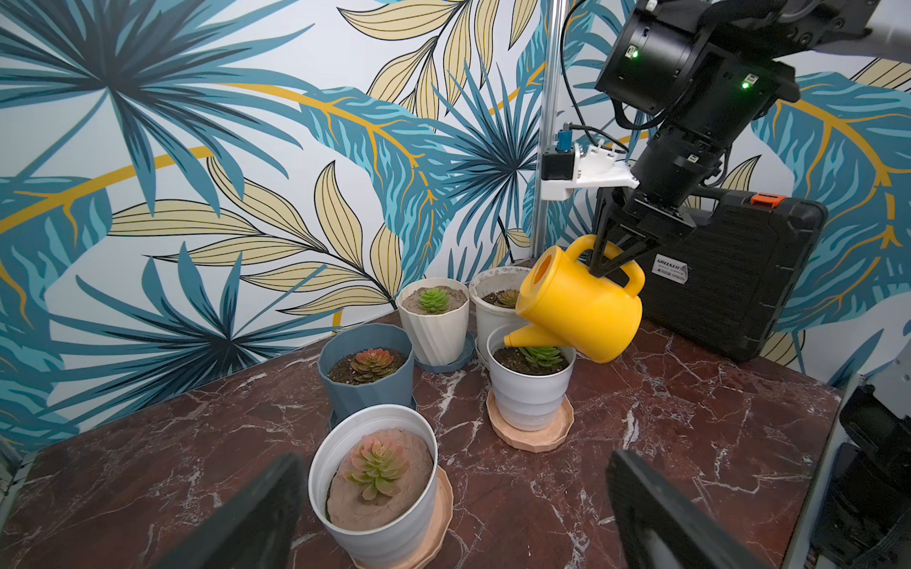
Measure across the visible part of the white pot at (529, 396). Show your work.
True size ≈ 11.2 cm
Opposite edges: (489, 362), (563, 397)
Apparent size = √((563 - 489)² + (397 - 362)²) = 82 px
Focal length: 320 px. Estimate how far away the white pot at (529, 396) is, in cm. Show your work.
Depth = focal length · true size / apparent size = 320 · 11.2 / 82 = 43.7 cm
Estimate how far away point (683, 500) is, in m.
0.072
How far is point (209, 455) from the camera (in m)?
0.470
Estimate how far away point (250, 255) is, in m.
0.598
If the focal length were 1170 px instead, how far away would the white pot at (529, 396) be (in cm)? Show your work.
Depth = focal length · true size / apparent size = 1170 · 11.2 / 82 = 159.8 cm
